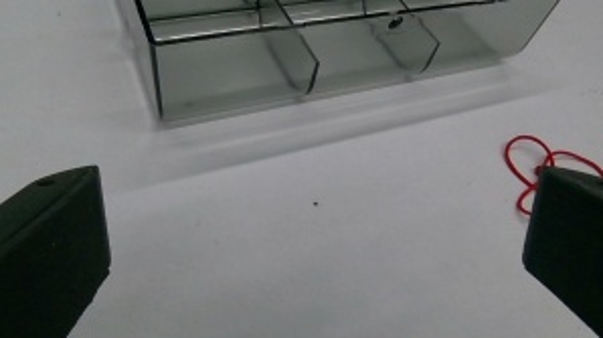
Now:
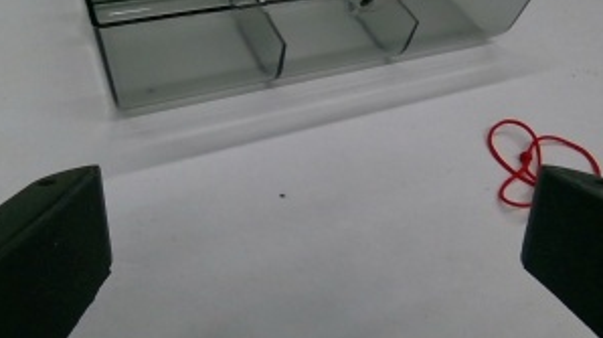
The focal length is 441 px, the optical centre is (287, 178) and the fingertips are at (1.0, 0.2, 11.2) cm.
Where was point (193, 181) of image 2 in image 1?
[231, 189]
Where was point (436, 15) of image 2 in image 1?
[453, 37]
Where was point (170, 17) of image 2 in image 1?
[218, 36]
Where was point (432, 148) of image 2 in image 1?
[452, 161]
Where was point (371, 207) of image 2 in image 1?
[397, 215]
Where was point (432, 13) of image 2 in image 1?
[450, 35]
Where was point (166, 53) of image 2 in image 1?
[211, 69]
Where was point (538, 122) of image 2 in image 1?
[552, 138]
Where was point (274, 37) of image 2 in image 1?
[307, 56]
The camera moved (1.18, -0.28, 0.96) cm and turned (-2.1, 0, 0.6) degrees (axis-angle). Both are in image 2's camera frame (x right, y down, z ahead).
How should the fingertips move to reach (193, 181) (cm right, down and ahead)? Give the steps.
Same point in image 1: (231, 189)
Lens distortion: small
Without the rotation = (231, 189) rotated by (2.1, 0, -0.6) degrees = (231, 173)
Disparity in x = 231 - 193 = 38 px
Pixels from centre = 231 - 287 = -56 px
Depth = (focal length * move right - pixels from centre * move ahead) / disparity = (441 * 1.18 - (-56) * 0.96) / 38 = (520.38 - (-53.76)) / 38 = 574.14 / 38 = 15.1 cm
Right of the camera = (x - centre x) * depth / focal length = (193 - 287) * 15.1 / 441 = -3.2 cm
Down from the camera = (y - centre y) * depth / focal length = (181 - 178) * 15.1 / 441 = 0.1 cm
From the fingertips = (right, down, depth) - fingertips = (-3.2, 0.1, 15.1) - (1.0, 0.2, 11.2) = (-4.2, -0.1, 3.9) cm
Would closing now pinch that exact spot? no
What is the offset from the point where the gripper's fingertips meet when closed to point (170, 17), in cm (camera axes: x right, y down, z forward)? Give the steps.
Same point in image 1: (218, 36)
Lens distortion: small
Without the rotation = (218, 36) rotated by (2.1, 0, -0.6) degrees = (216, 19)
Disparity in x = 216 - 170 = 46 px
Pixels from centre = 216 - 287 = -71 px
Depth = (focal length * move right - pixels from centre * move ahead) / disparity = (441 * 1.18 - (-71) * 0.96) / 46 = (520.38 - (-68.16)) / 46 = 588.54 / 46 = 12.8 cm
Right of the camera = (x - centre x) * depth / focal length = (170 - 287) * 12.8 / 441 = -3.4 cm
Down from the camera = (y - centre y) * depth / focal length = (17 - 178) * 12.8 / 441 = -4.7 cm
From the fingertips = (right, down, depth) - fingertips = (-3.4, -4.7, 12.8) - (1.0, 0.2, 11.2) = (-4.4, -4.9, 1.6) cm
Would closing now pinch that exact spot? no
